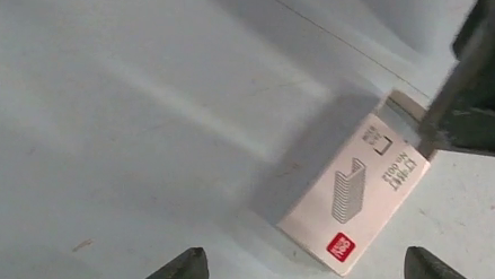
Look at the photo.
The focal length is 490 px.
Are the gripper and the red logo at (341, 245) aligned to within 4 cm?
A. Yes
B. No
A

